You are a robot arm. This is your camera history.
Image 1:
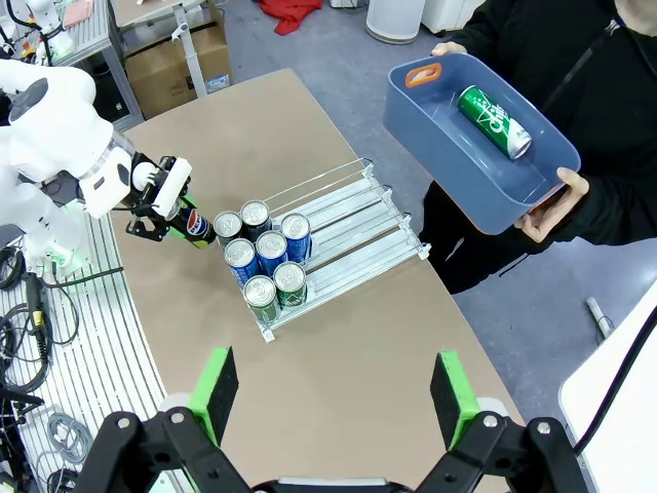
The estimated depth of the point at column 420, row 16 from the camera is eighty-five inches.
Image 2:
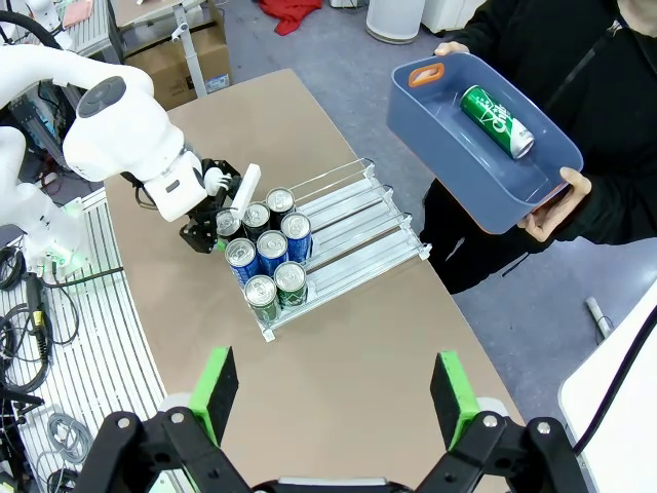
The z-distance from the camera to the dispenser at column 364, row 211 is thirty-one inches.
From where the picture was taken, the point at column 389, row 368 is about twenty-seven inches away.
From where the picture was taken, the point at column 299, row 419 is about twenty-five inches away.
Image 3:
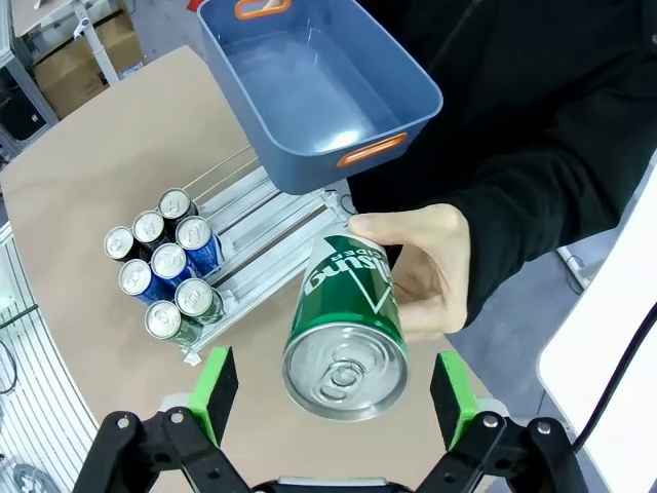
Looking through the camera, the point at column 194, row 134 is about twenty-eight inches away.
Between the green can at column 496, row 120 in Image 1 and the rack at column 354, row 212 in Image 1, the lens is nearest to the green can.
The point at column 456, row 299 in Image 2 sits sixty-seven inches from the camera.
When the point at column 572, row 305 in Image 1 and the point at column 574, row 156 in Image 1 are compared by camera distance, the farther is the point at column 572, row 305 in Image 1.
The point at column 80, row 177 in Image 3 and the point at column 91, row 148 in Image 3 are three inches apart.
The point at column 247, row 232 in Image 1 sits twenty-seven inches from the camera.
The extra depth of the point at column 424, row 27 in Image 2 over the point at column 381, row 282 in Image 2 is sixty-eight inches.
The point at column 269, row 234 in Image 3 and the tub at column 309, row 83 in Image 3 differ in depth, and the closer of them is the tub at column 309, row 83 in Image 3.
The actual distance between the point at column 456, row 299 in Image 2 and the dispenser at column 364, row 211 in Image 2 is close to forty-three inches.
